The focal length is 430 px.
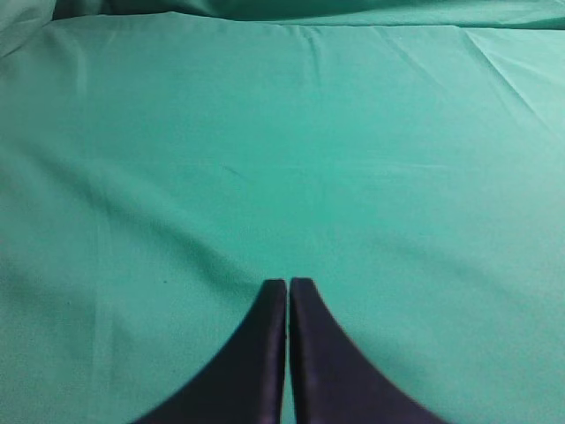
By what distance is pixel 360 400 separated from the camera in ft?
0.214

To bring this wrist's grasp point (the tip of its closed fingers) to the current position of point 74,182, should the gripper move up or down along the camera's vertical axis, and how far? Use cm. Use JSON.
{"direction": "up", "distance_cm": 4.3}

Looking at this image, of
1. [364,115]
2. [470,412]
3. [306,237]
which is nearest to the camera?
[470,412]

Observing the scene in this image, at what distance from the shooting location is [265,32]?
517mm

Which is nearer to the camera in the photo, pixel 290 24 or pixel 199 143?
pixel 199 143

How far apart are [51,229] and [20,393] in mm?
104

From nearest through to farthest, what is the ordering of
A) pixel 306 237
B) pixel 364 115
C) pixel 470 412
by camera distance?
pixel 470 412
pixel 306 237
pixel 364 115

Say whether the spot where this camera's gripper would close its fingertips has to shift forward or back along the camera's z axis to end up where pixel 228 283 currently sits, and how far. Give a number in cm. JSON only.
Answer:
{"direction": "forward", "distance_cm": 14.1}

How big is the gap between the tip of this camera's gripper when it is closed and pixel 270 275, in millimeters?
150

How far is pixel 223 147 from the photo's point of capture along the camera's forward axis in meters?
0.357

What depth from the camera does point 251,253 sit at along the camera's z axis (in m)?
0.280

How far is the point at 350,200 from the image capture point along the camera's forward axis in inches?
12.60

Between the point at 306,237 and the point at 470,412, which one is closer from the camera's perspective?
the point at 470,412

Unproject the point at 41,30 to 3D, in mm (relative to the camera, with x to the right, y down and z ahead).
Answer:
(-269, -186, 488)

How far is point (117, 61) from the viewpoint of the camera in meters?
0.450

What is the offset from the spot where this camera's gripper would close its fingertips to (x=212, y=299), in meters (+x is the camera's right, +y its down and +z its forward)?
(-0.043, 0.028, 0.135)

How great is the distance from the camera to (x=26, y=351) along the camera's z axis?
233mm

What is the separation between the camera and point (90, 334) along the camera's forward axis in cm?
24.1

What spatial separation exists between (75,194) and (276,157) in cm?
15.1

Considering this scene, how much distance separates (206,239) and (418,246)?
14.2 centimetres

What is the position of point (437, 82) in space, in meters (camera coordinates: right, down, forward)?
(0.160, -0.119, 0.451)

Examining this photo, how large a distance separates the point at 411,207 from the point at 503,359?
11.5 cm

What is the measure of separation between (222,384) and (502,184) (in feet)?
1.085

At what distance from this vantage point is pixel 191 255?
0.275 meters

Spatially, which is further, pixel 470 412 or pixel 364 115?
pixel 364 115

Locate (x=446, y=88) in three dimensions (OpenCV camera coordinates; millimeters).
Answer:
(166, -110, 443)
